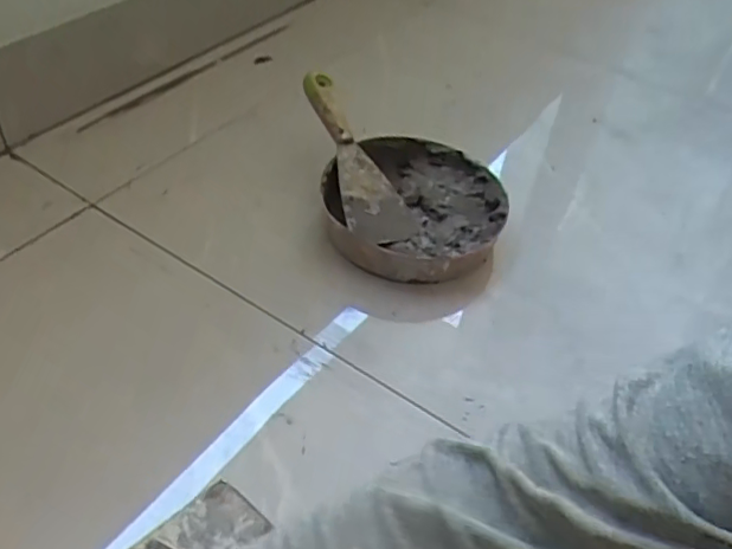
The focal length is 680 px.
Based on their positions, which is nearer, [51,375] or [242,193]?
[51,375]

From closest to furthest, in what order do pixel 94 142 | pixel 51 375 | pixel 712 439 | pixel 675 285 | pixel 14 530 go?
1. pixel 712 439
2. pixel 14 530
3. pixel 51 375
4. pixel 675 285
5. pixel 94 142

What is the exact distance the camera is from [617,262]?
0.620 metres

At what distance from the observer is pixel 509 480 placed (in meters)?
0.232

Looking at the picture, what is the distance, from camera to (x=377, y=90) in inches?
42.14

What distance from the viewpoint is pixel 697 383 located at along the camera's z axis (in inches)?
8.19

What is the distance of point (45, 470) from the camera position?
454mm

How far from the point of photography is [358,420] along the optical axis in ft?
1.589

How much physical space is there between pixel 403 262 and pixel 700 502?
0.385 metres

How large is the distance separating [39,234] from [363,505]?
466 millimetres

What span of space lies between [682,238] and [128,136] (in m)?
0.566

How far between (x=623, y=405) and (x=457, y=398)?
0.293 meters

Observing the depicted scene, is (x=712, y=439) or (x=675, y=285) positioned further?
(x=675, y=285)

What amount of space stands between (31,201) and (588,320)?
0.515 metres

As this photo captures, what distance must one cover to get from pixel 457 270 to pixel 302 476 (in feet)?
0.713

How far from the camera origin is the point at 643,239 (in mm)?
647

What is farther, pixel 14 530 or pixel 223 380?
pixel 223 380

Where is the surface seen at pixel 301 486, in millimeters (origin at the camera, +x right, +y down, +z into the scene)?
(-43, 141, 451)

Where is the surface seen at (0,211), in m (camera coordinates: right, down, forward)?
(-0.334, -0.058, 0.622)

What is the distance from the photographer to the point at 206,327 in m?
0.544

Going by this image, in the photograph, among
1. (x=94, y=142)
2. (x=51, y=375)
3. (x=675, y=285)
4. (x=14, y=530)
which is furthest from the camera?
(x=94, y=142)

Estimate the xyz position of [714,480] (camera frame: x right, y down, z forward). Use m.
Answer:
(0.100, 0.059, 0.194)

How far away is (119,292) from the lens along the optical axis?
0.559 m
